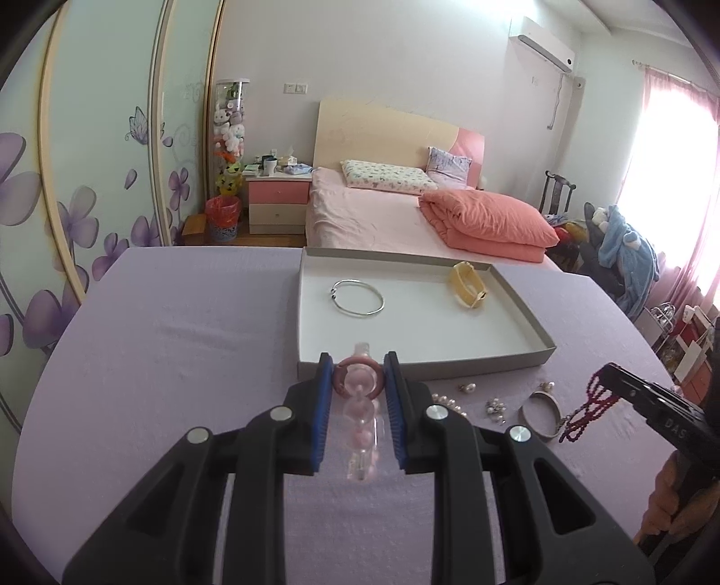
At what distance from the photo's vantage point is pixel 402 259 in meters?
0.424

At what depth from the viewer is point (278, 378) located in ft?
0.825

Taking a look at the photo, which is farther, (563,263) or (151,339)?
(563,263)

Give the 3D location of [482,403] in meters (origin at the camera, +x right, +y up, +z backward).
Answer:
(0.132, -0.118, -0.259)

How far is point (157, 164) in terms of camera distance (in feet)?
3.365

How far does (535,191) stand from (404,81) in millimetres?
1913

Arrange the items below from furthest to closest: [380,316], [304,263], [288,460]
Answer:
1. [304,263]
2. [380,316]
3. [288,460]

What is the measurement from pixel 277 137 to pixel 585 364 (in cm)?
224.0

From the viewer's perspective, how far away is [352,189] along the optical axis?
66.97 inches

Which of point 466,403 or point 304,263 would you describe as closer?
point 466,403

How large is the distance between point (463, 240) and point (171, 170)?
1667 mm

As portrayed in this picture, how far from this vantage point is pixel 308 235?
5.252 ft

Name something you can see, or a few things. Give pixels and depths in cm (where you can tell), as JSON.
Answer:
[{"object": "cream watch", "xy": [468, 285]}, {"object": "grey bangle", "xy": [542, 414]}, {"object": "grey tray", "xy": [423, 369], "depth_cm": 25.7}, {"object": "silver bangle", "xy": [359, 298]}]

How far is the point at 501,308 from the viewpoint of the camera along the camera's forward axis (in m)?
0.404

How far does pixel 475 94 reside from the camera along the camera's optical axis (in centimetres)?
182.1

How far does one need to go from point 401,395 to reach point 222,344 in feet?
0.809

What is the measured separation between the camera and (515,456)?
5.2 cm

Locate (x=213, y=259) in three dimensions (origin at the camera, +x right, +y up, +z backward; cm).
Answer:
(-22.7, 5.4, -38.8)
